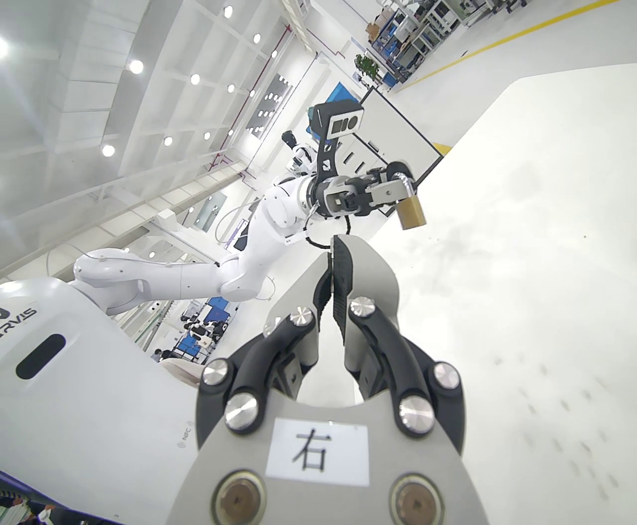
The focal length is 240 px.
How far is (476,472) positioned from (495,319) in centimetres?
14.4

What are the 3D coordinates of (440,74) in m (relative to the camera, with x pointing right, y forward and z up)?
(1.972, 3.802, 2.946)

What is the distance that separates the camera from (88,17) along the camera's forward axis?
2156 millimetres

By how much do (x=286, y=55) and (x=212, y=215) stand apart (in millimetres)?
4319

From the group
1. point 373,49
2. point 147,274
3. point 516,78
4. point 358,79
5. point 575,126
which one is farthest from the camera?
point 358,79

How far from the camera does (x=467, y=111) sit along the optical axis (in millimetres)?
2315

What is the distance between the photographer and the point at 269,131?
587.1 cm

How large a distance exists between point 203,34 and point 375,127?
4024 mm

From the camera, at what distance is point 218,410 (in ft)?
0.216

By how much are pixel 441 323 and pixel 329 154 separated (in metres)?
0.284

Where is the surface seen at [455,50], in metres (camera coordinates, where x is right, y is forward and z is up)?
(2.242, 3.777, 3.381)

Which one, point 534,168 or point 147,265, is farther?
point 147,265

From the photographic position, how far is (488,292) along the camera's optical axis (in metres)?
0.277

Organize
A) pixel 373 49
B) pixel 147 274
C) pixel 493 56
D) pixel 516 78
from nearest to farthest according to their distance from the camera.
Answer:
pixel 147 274
pixel 516 78
pixel 493 56
pixel 373 49

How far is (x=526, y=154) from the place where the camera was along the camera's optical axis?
0.339 meters

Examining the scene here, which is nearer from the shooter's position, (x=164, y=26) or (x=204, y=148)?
(x=164, y=26)

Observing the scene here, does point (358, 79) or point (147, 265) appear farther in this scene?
point (358, 79)

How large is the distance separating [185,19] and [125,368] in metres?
5.046

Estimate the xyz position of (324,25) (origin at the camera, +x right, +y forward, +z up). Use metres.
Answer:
(0.044, 5.185, 5.221)

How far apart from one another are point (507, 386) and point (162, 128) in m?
5.636

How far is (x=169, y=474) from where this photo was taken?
1.012 feet

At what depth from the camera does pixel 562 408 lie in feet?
0.540

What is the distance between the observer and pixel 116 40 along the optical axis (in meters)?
2.599
